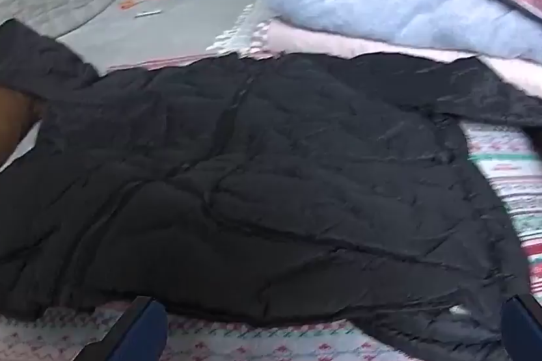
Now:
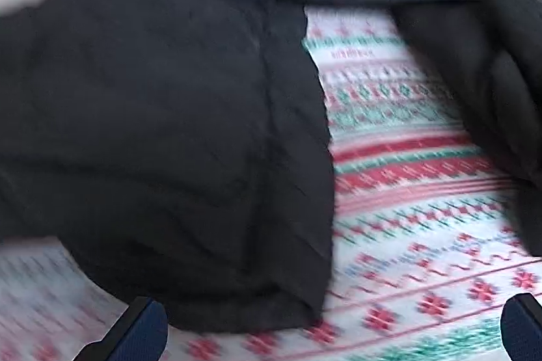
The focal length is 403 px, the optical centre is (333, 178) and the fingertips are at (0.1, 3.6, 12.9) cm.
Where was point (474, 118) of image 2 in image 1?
out of view
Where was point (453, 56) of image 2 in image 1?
out of view
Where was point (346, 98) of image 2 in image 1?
[512, 207]
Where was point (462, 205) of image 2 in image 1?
out of view
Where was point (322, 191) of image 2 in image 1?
[528, 277]
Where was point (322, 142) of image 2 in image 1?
[518, 243]
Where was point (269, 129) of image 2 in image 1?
[484, 231]
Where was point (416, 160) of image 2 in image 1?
out of view
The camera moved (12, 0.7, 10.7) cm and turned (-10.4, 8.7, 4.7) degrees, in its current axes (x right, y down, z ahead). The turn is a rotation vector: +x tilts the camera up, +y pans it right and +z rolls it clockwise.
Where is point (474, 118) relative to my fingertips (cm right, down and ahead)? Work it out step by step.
Match in image 1: out of view, so can't triangulate
Depth by eye ≈ 26.5 cm
Right of the camera ≈ 9.7 cm
Down from the camera ≈ -4.2 cm
From the fingertips = (right, down, depth) - fingertips = (9.7, -4.2, 26.5) - (0.1, 3.6, 12.9) = (9.6, -7.8, 13.6) cm
Would closing now pinch that exact spot? no
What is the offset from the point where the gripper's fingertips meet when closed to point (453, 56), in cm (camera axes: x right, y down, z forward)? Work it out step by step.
Match in image 1: out of view, so can't triangulate
Depth by eye ≈ 28.5 cm
Right of the camera ≈ 9.1 cm
Down from the camera ≈ -9.2 cm
From the fingertips = (right, down, depth) - fingertips = (9.1, -9.2, 28.5) - (0.1, 3.6, 12.9) = (9.0, -12.8, 15.6) cm
Would closing now pinch that exact spot? no
